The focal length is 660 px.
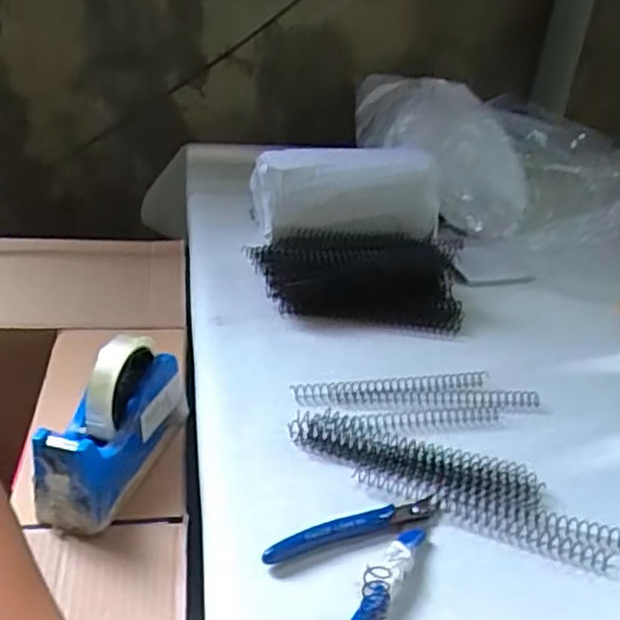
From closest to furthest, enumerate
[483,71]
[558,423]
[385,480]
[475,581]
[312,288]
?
[475,581]
[385,480]
[558,423]
[312,288]
[483,71]

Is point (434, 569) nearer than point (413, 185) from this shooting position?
Yes

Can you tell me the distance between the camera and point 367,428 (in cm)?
47.0

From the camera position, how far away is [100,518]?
1.746ft

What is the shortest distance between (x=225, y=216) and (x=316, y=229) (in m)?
0.166

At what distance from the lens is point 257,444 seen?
18.07 inches

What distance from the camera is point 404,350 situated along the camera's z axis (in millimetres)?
561

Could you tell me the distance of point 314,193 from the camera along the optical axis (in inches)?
25.23

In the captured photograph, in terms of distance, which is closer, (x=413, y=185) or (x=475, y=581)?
(x=475, y=581)

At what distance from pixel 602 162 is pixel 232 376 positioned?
42.4cm

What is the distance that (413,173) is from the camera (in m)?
0.665

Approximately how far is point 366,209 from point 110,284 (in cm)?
37.1

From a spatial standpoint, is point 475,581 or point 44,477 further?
point 44,477

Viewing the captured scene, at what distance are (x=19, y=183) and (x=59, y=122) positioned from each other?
122mm

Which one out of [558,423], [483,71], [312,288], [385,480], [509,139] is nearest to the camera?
[385,480]

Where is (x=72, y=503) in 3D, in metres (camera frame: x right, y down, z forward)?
(-0.185, 0.151, 0.516)

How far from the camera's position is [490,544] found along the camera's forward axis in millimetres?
408

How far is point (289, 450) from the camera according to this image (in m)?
0.455

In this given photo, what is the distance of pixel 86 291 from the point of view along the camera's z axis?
84.2 centimetres

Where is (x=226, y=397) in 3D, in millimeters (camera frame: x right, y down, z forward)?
(-63, 66, 503)

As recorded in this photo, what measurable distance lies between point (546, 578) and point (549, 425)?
14.0cm

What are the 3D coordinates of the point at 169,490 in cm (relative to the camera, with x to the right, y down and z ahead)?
(-12.9, 16.7, 60.9)

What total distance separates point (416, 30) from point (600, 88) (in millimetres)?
348
